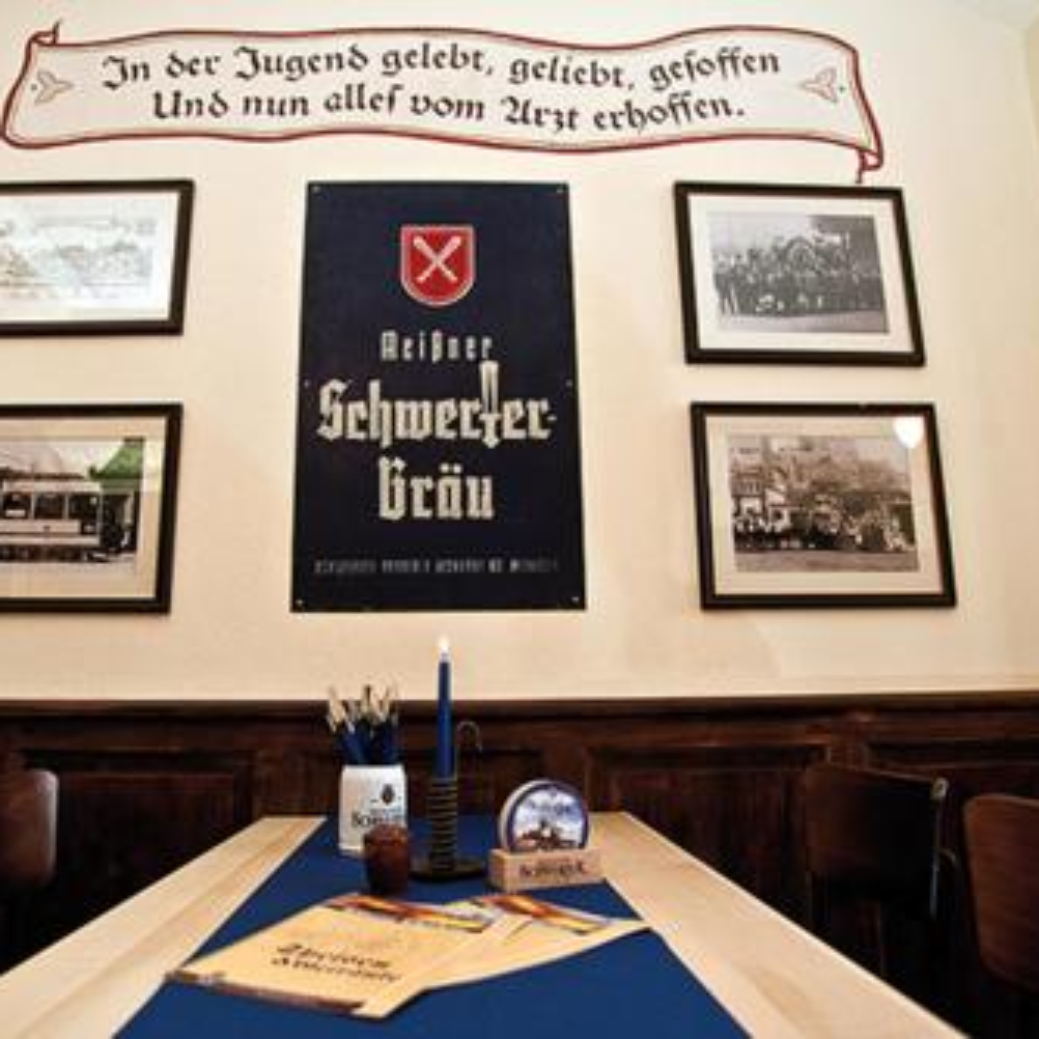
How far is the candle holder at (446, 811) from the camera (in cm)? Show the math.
Opposite edges: (453, 724), (453, 881)
Actual size ≈ 22.2 cm
Apparent size = 881 - 724 = 157 px
Focal length ≈ 830 px
Depth = focal length · actual size / apparent size = 830 · 22.2 / 157 = 117.4 cm
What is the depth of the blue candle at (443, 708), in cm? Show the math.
Opposite edges: (445, 641), (445, 778)
Actual size ≈ 19.6 cm
Apparent size = 778 - 641 = 137 px
Depth = focal length · actual size / apparent size = 830 · 19.6 / 137 = 118.7 cm
